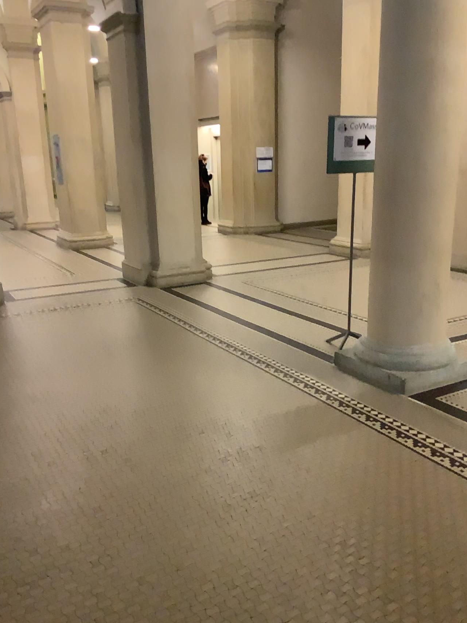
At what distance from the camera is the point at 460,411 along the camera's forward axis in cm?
351

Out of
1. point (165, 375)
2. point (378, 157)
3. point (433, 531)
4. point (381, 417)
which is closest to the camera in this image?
point (433, 531)

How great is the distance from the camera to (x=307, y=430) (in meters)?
3.36

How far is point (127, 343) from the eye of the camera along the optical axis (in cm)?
486

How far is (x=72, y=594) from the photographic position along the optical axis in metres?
2.11

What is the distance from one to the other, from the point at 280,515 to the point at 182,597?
631mm

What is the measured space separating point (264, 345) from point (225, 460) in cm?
178

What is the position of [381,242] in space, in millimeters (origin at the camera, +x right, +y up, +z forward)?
(1030, 483, 4028)

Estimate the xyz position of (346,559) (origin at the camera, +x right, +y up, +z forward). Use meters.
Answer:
(0.44, -0.97, 2.26)

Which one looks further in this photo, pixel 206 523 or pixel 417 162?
pixel 417 162

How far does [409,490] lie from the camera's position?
271 centimetres

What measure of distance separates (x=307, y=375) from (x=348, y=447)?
1.03m

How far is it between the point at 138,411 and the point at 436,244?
2.21 meters

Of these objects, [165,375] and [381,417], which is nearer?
[381,417]

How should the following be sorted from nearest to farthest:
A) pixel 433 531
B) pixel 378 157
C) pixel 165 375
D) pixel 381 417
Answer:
pixel 433 531
pixel 381 417
pixel 378 157
pixel 165 375

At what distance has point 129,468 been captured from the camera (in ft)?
9.78

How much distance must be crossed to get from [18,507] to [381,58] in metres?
3.32

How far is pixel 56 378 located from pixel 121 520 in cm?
189

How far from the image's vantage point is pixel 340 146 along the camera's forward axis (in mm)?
4315

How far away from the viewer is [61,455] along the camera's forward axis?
3.14 m

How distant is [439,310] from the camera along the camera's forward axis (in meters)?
3.96

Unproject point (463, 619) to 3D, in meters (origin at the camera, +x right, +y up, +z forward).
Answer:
(0.78, -1.04, 1.95)
